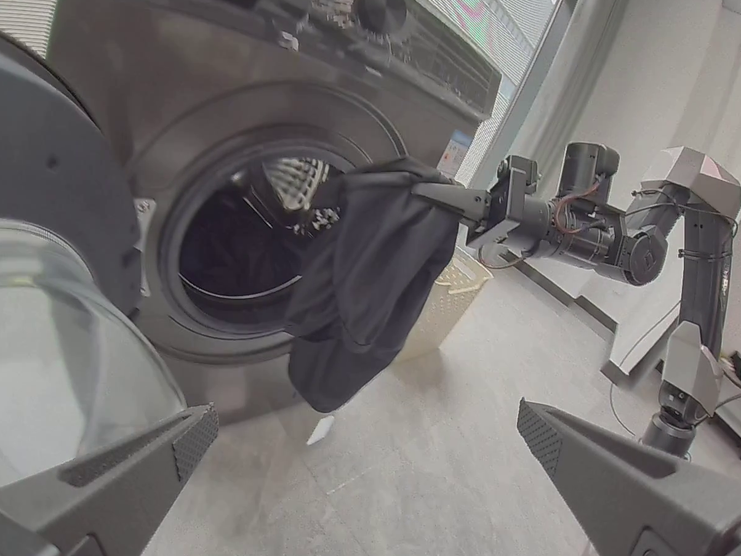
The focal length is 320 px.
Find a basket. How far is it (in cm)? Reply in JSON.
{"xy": [453, 294], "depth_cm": 92.5}
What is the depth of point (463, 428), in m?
0.861
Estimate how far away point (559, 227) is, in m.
0.274
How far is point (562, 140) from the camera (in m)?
1.987
